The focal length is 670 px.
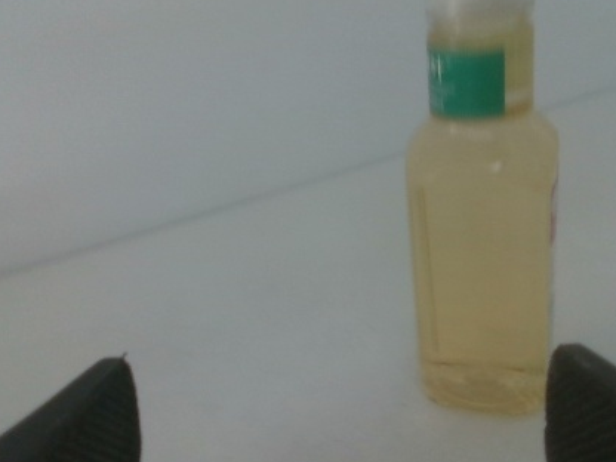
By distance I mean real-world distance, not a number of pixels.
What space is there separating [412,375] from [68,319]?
24.0 centimetres

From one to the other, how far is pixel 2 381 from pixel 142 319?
89mm

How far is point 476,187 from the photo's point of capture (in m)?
0.270

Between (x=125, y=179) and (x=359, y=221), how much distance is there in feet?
0.613

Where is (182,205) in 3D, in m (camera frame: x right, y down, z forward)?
(-0.104, -0.022, 0.559)

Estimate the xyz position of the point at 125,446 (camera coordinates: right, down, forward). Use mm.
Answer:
(-30, 35, 111)

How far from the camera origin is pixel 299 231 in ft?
1.698

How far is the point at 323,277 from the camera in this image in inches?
17.88

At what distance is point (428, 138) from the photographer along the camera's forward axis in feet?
0.900

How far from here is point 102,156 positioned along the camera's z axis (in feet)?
1.698

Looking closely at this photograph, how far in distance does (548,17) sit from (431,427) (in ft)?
1.450

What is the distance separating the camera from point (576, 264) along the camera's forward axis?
1.383 ft

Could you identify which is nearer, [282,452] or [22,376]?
[282,452]

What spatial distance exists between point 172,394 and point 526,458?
18.8 centimetres

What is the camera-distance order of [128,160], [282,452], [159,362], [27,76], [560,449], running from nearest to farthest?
[560,449], [282,452], [159,362], [27,76], [128,160]

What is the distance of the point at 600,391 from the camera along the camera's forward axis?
0.097m

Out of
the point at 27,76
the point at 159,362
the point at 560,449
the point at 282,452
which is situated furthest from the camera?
the point at 27,76

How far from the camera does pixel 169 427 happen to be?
13.83 inches

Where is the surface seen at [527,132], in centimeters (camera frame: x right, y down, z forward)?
(9.2, -4.1, 28.0)

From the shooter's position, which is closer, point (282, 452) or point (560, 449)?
point (560, 449)

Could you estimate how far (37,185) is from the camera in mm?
509

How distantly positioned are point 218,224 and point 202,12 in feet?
0.540

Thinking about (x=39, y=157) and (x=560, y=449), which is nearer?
(x=560, y=449)
